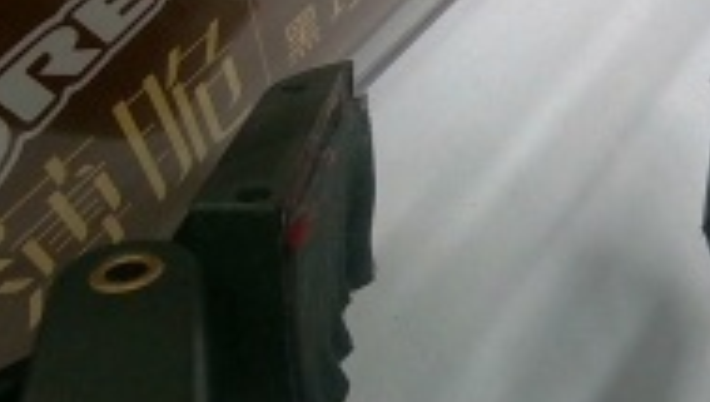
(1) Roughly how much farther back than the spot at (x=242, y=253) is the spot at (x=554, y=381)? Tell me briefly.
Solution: About 39 mm further away.
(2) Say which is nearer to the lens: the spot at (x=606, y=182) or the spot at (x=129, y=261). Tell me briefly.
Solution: Pretty sure it's the spot at (x=129, y=261).
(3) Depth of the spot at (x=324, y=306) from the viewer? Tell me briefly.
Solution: 82 mm, roughly.
